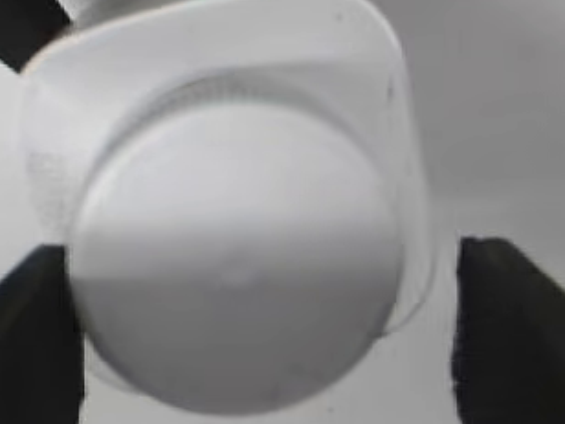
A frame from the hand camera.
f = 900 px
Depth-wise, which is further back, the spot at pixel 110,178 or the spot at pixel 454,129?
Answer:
The spot at pixel 454,129.
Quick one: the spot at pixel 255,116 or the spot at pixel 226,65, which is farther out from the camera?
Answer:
The spot at pixel 226,65.
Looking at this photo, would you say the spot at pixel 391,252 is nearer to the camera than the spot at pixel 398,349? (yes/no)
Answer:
Yes.
